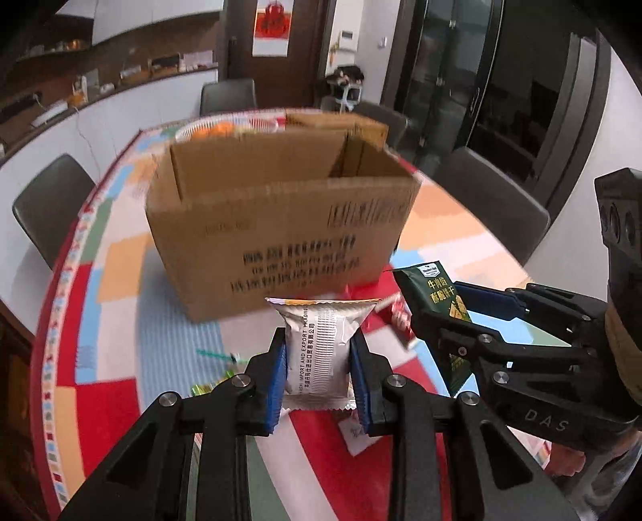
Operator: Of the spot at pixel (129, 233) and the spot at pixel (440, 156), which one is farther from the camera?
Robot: The spot at pixel (440, 156) lies farther out.
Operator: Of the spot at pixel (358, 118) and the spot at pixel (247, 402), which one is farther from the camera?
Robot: The spot at pixel (358, 118) lies farther out.
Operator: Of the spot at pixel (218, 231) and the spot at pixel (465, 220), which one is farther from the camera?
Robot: The spot at pixel (465, 220) lies farther out.
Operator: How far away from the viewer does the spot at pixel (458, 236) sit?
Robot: 0.415 meters.
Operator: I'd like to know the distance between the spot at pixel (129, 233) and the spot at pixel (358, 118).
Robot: I'd say 0.644 meters.
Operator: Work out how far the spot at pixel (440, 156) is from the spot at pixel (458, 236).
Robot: Roughly 1.350 meters in a straight line.
